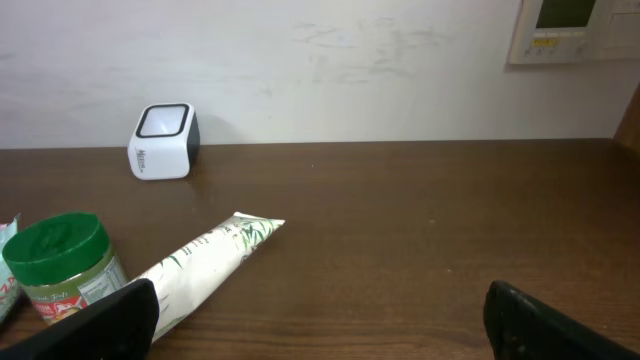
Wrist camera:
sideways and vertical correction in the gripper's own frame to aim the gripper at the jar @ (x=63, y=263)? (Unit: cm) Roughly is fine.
left: 19 centimetres, then down: 9 centimetres
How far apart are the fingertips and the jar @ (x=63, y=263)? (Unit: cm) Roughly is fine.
24 centimetres
